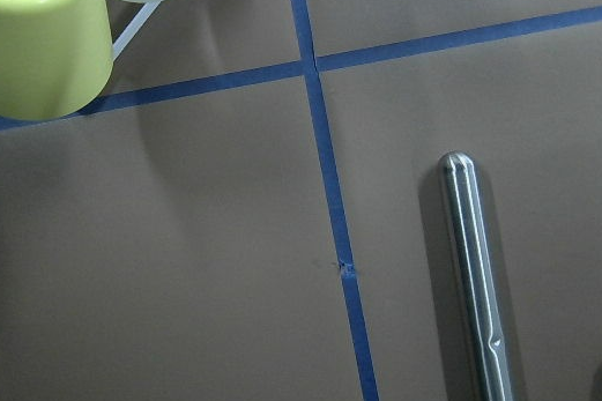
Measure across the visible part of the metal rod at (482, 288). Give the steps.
Actual span ≈ 1.9 cm
Opposite edges: (463, 292), (494, 287)
Apparent span = √((494 − 463)² + (292 − 287)²) = 31 px
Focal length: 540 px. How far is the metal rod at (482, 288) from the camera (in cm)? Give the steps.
Distance = focal length × actual span / apparent span = 540 × 1.9 / 31 = 33.1 cm
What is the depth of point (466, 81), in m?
0.35
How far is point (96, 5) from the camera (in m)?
0.22
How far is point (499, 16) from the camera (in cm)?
34.8
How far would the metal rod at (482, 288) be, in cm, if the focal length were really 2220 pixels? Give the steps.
Distance = focal length × actual span / apparent span = 2220 × 1.9 / 31 = 136.1 cm
